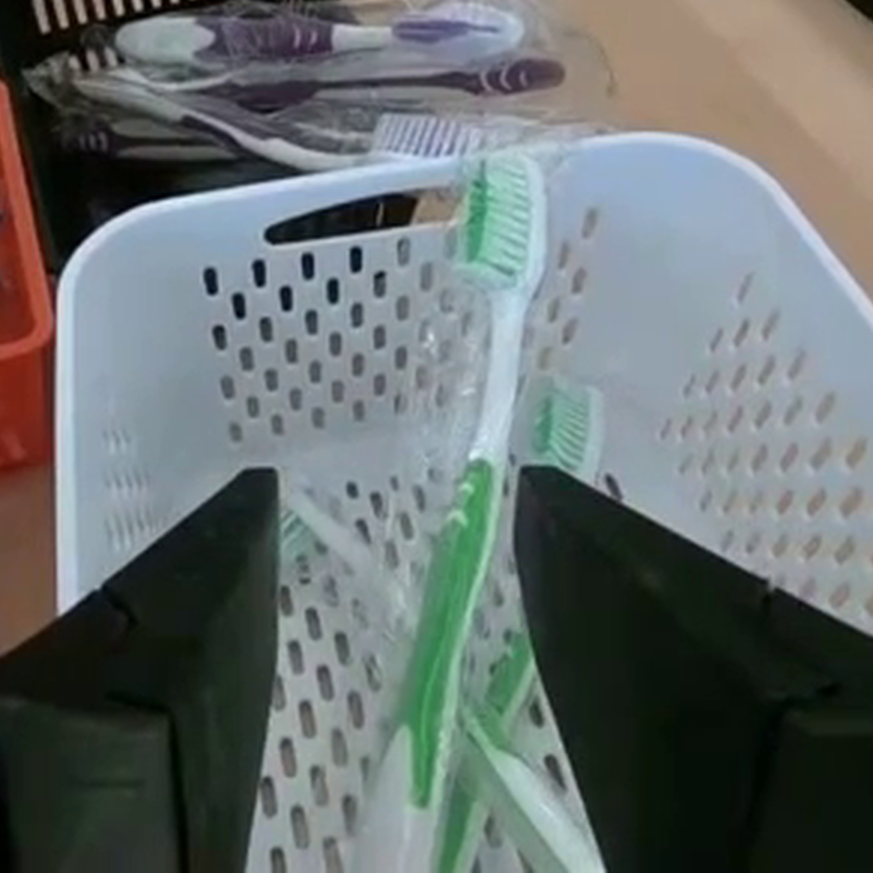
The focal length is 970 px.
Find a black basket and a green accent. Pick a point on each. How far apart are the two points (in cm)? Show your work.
Black basket: pixel (46, 4), depth ≈ 33.9 cm
Green accent: pixel (458, 563), depth ≈ 17.5 cm
Offset in the image plane ≈ 19.7 cm
Depth offset = 33.9 − 17.5 = 16.4 cm
Total distance = √(offset in the image plane² + depth offset²) = √(19.7² + 16.4²) = 25.6 cm
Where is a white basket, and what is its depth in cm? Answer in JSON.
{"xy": [796, 452], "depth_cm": 19.6}
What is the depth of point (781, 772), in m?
0.057
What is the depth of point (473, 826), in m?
0.187
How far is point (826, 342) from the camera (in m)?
0.182
